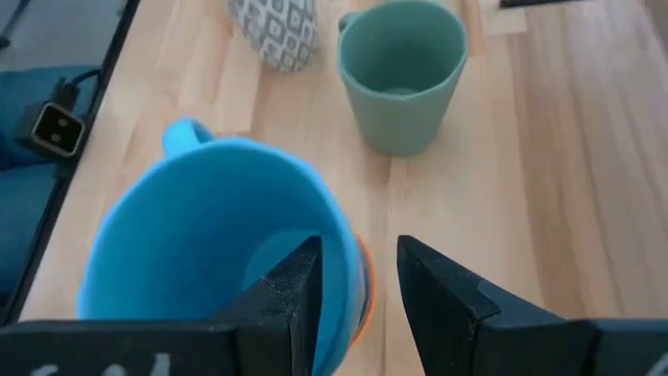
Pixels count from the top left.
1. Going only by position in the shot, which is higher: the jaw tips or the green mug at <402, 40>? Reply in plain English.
In the shot, the green mug at <402, 40> appears higher than the jaw tips.
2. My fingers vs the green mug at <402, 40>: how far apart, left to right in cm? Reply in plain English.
Estimate: 4.7 cm right.
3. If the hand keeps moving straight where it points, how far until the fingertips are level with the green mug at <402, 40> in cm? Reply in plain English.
About 20.0 cm.
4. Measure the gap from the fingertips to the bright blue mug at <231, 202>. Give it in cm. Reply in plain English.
6.0 cm.
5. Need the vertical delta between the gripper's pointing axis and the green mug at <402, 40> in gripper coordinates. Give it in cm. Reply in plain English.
Looks like 7.3 cm up.
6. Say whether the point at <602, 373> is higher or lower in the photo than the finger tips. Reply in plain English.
The point at <602, 373> is lower in the photo.
